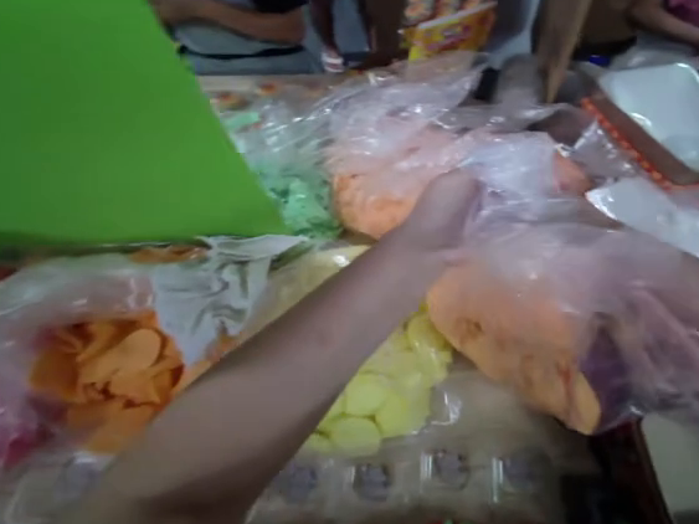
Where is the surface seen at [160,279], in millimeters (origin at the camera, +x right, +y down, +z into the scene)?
(-204, 20, 502)

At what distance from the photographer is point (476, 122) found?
0.558 meters

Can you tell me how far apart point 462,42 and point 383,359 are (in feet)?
2.381

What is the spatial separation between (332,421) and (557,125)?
73.2 centimetres

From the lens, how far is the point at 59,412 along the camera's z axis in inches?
22.93

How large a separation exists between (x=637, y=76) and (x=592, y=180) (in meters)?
0.234

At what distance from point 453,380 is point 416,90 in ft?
1.924

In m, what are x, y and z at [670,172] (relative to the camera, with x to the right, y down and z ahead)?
(0.444, -0.156, 0.450)

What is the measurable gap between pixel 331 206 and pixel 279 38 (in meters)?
0.607

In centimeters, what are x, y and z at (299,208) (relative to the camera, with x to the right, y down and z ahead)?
(-7.9, -11.7, 66.0)

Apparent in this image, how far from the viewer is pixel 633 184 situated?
0.497 meters

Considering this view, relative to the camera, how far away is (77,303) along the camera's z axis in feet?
1.709

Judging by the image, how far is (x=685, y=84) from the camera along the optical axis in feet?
1.596

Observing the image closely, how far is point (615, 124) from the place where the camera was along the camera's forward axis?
0.508m

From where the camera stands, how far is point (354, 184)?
64.8 centimetres

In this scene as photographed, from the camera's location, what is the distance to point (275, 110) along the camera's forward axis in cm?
67.5

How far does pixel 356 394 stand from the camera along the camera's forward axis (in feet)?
1.802
